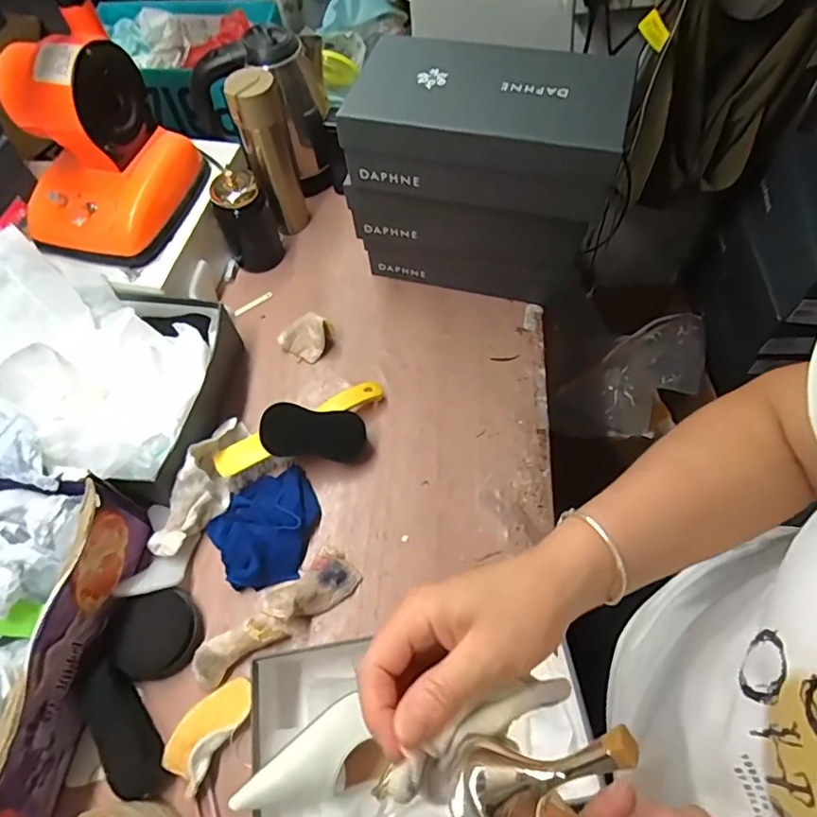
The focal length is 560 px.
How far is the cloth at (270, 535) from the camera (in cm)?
65.8
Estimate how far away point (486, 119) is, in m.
0.57
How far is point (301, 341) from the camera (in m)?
0.76
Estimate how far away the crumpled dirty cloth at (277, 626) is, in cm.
60.5
